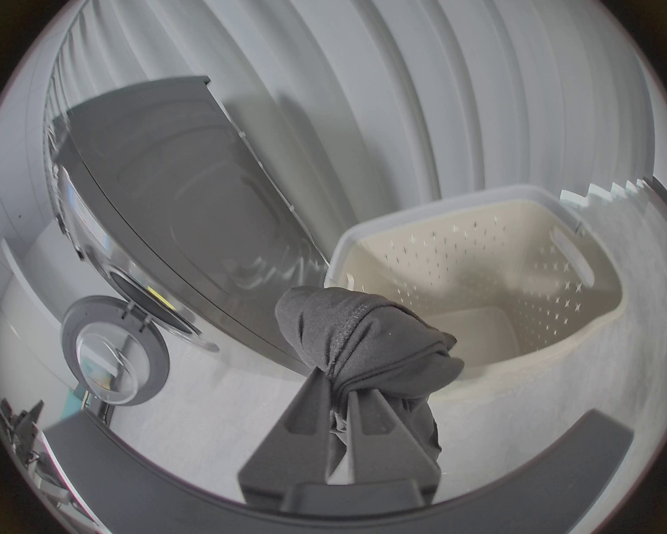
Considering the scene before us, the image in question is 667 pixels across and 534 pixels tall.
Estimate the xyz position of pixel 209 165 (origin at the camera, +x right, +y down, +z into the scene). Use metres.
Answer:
(-0.259, -0.212, 0.311)

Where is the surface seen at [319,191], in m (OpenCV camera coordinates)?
(-0.054, -0.297, 0.695)

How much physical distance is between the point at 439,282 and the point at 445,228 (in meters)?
0.151

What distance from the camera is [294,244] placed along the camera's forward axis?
53.9 centimetres

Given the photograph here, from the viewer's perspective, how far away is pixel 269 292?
0.410m

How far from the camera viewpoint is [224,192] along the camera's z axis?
0.340 metres

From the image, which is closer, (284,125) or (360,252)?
(360,252)

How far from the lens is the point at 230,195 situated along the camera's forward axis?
355 millimetres

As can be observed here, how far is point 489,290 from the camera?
1.239 ft

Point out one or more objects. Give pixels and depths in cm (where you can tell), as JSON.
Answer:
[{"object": "cream laundry basket", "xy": [490, 292], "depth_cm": 38.0}, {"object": "dark grey garment", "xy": [362, 346]}]

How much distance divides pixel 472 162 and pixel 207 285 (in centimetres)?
77.6

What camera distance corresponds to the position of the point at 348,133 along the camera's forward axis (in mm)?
527

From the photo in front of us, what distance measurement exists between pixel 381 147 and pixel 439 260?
43.6cm

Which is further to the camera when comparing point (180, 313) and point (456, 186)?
point (456, 186)

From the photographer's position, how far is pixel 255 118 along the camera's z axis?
485 millimetres

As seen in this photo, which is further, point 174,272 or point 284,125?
point 284,125

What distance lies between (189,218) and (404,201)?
684 millimetres

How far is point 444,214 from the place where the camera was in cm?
29.8
